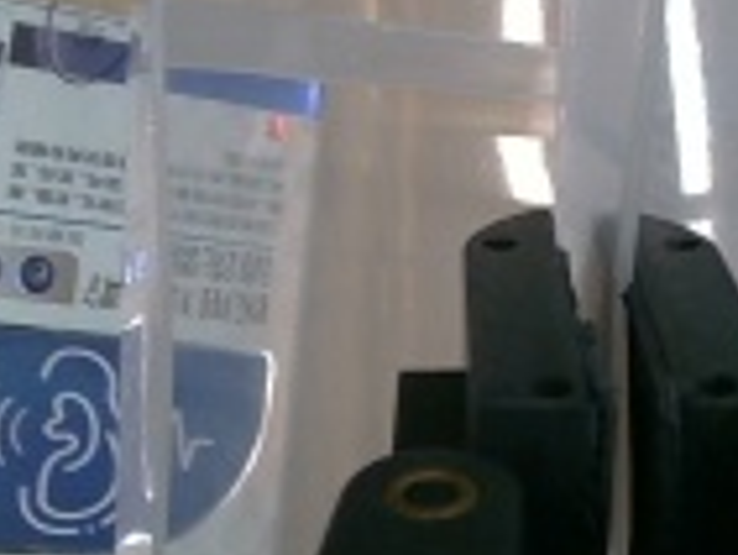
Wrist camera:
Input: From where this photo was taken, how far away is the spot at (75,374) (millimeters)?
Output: about 235 mm
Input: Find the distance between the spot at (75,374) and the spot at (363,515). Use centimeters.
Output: about 17 cm
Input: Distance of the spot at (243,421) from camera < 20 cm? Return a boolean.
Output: false
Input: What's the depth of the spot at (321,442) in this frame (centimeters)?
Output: about 27 cm
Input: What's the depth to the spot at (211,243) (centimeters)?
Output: about 25 cm
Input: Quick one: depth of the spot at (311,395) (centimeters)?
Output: about 27 cm
